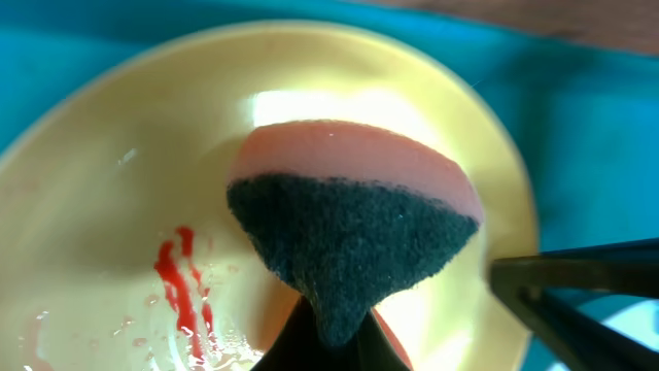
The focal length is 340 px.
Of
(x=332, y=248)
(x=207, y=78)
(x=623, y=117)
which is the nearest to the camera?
(x=332, y=248)

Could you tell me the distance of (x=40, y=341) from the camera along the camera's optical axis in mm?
102

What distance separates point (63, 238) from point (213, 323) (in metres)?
0.055

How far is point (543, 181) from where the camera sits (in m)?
0.164

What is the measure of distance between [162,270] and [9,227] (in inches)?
1.63

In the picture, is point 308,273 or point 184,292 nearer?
point 308,273

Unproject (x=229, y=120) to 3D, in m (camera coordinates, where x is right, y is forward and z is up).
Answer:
(-0.032, 0.105, 0.021)

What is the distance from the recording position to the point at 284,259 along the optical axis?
7.6 cm

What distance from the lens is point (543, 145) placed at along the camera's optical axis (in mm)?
160

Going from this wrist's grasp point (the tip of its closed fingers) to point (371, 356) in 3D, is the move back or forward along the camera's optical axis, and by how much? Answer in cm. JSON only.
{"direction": "back", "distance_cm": 3.7}

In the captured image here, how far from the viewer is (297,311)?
0.251 feet

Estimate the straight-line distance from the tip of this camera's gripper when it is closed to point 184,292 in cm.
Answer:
5.3

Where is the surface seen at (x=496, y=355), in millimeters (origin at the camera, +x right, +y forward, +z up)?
(78, 157, -80)

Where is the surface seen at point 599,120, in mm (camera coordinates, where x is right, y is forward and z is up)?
(138, 170, 34)

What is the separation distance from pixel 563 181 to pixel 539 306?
71 mm

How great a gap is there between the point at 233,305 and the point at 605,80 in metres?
0.204

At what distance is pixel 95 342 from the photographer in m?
0.107

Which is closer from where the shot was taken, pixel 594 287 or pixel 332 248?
pixel 332 248

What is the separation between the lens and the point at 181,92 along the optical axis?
3.78 inches

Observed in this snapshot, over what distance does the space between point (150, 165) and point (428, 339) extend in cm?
13.3

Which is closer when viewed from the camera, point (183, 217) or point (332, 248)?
point (332, 248)

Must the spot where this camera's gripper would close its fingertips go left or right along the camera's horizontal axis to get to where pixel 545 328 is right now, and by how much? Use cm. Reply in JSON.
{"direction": "right", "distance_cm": 8.3}

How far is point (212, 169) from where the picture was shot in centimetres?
10.9

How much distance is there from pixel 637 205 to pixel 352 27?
20.0cm

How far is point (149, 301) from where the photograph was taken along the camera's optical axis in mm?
111

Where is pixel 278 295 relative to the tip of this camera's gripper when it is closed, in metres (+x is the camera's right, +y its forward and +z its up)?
(-0.019, 0.028, -0.006)

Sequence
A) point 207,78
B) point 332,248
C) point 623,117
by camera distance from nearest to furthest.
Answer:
point 332,248, point 207,78, point 623,117
